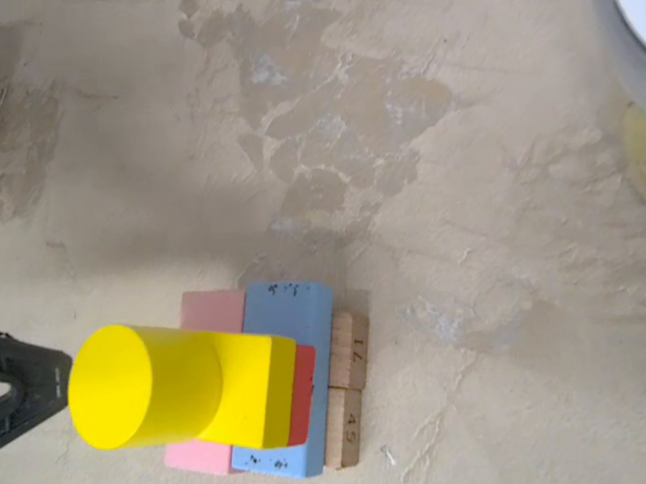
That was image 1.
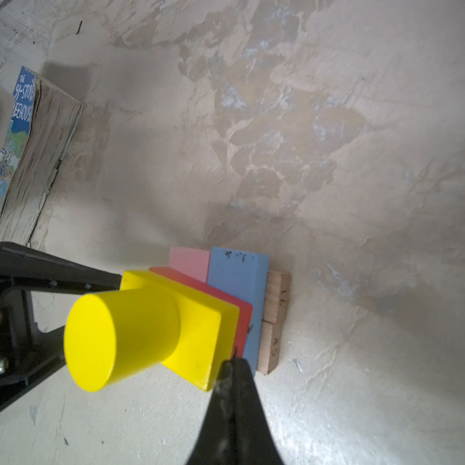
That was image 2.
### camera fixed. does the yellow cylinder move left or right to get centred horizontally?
right

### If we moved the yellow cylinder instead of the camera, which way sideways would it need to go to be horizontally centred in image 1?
right

